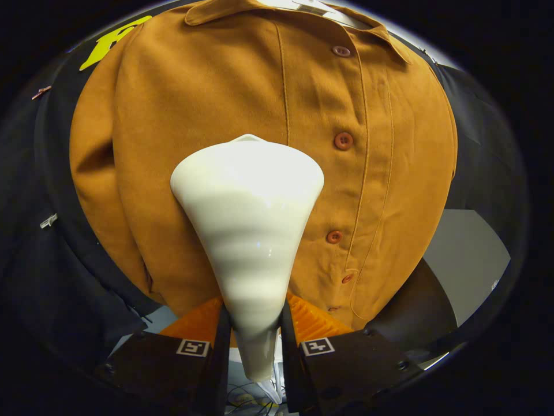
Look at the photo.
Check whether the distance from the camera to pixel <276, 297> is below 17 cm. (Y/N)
Y.

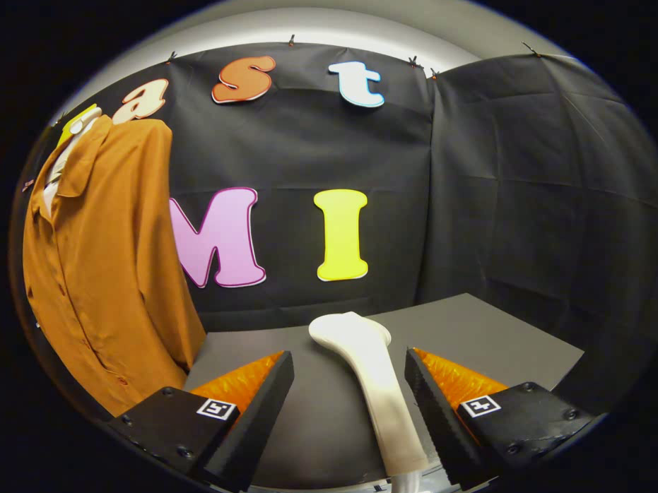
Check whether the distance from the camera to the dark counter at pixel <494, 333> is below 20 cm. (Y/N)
N.

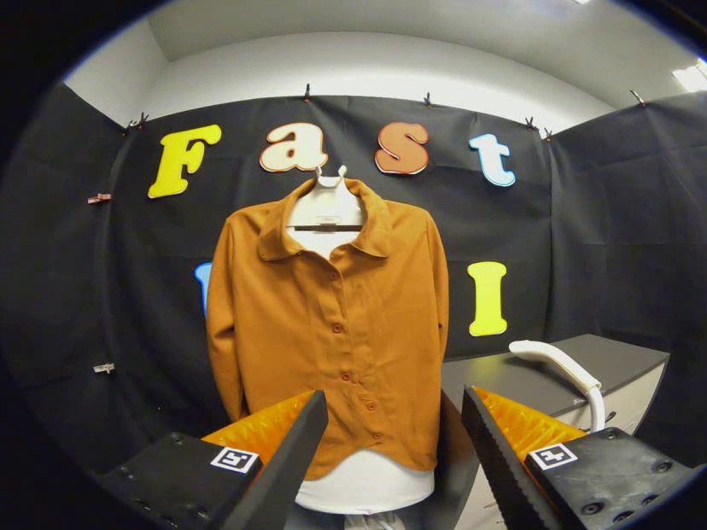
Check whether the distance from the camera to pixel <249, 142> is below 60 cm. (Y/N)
N.

